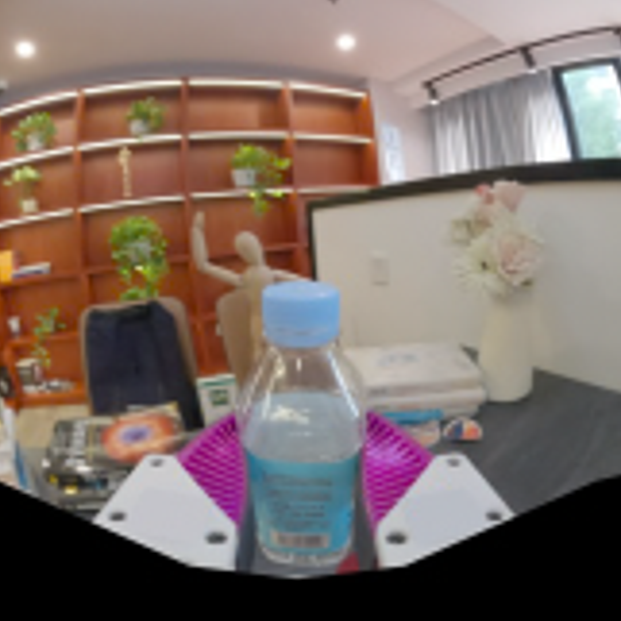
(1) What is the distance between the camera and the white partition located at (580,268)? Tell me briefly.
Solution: Estimated at 0.47 meters.
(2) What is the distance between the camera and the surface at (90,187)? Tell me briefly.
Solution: Estimated at 1.90 meters.
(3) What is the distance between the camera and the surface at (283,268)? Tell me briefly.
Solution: Estimated at 2.64 meters.
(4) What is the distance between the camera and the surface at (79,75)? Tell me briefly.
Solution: Estimated at 1.51 meters.
